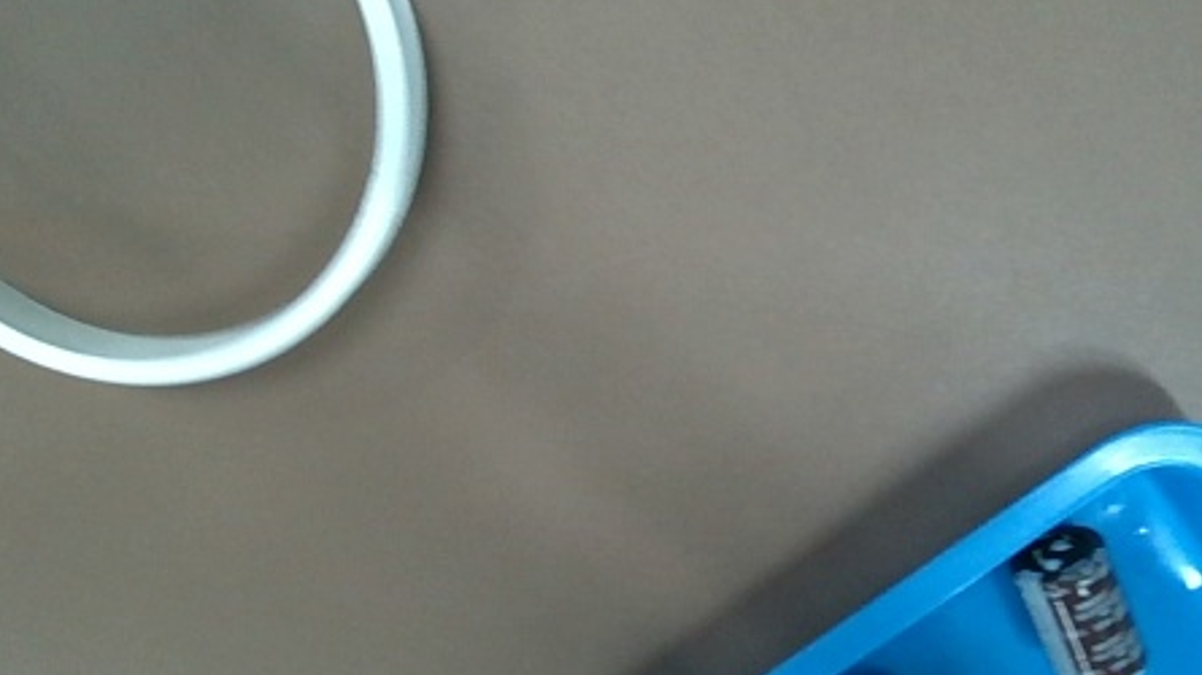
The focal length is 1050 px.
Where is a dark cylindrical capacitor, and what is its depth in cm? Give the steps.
Position in the image: (1065, 579)
Edge pixels: (1039, 629), (1121, 594)
Size in pixels = √((1121 - 1039)² + (629 - 594)²) = 89 px
True size ≈ 2.7 cm
Depth = focal length × true size / size in pixels = 1050 × 2.7 / 89 = 31.9 cm
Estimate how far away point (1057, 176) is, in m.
0.314
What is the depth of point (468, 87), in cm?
30.3
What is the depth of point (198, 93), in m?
0.302
